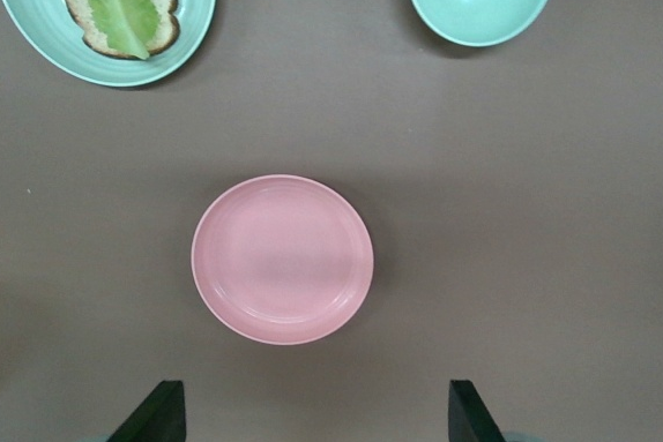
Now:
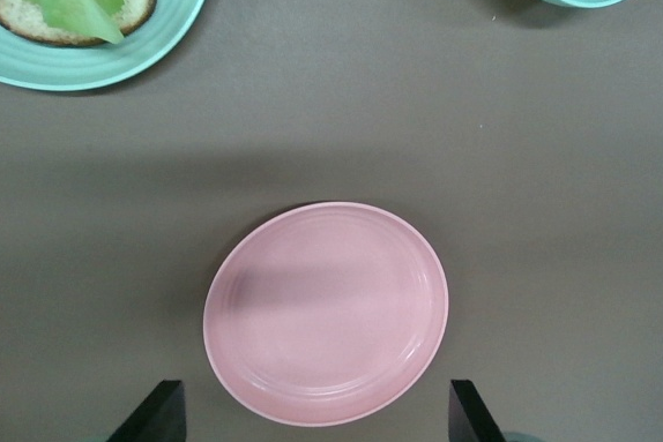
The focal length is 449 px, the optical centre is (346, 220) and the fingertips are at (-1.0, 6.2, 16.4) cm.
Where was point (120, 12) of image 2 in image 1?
[154, 39]
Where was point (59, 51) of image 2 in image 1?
[118, 61]
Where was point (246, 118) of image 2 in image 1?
[235, 112]
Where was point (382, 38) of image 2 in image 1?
[335, 61]
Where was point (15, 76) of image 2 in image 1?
[91, 76]
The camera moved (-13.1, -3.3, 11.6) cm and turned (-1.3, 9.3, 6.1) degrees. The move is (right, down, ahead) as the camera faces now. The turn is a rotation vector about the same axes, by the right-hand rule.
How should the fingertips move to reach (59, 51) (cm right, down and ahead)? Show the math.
Match in image 1: (118, 61)
Lens distortion: small
Corrected for the turn = (118, 61) rotated by (1.3, -9.3, -6.1) degrees = (-4, 64)
Shift in x = -4 - 59 = -63 px
Pixels from centre = -4 - 346 = -350 px
Depth = (focal length · move right - pixels from centre · move ahead) / shift = (449 · (-13.1) - (-350) · 11.6) / (-63) = (-5881.9 - (-4060)) / (-63) = -1821.9 / (-63) = 28.9 cm
Right of the camera ≈ -18.7 cm
Down from the camera ≈ -11.1 cm
From the fingertips = (right, down, depth) - fingertips = (-18.7, -11.1, 28.9) - (-1.0, 6.2, 16.4) = (-17.7, -17.3, 12.5) cm
Is that point where the fingertips would close? no
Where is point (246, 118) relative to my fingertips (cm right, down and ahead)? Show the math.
Match in image 1: (235, 112)
Lens distortion: small
Corrected for the turn = (235, 112) rotated by (1.3, -9.3, -6.1) degrees = (140, 112)
Shift in x = 140 - 246 = -106 px
Pixels from centre = 140 - 346 = -206 px
Depth = (focal length · move right - pixels from centre · move ahead) / shift = (449 · (-13.1) - (-206) · 11.6) / (-106) = (-5881.9 - (-2389.6)) / (-106) = -3492.3 / (-106) = 32.9 cm
Right of the camera = (x - centre x) · depth / focal length = (246 - 346) · 32.9 / 449 = -7.3 cm
Down from the camera = (y - centre y) · depth / focal length = (118 - 220) · 32.9 / 449 = -7.5 cm
From the fingertips = (right, down, depth) - fingertips = (-7.3, -7.5, 32.9) - (-1.0, 6.2, 16.4) = (-6.3, -13.7, 16.5) cm
Is that point where the fingertips would close? no
